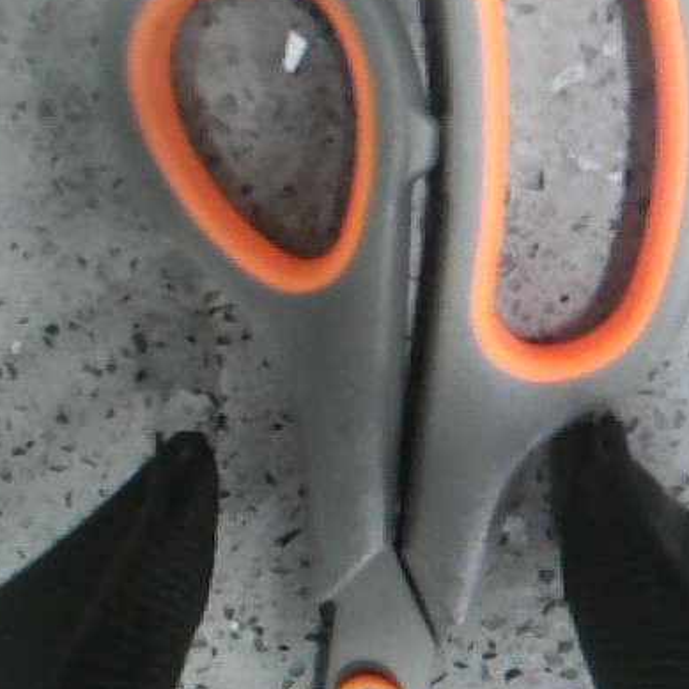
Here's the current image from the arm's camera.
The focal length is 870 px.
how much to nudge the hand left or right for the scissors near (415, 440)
3 mm to the right
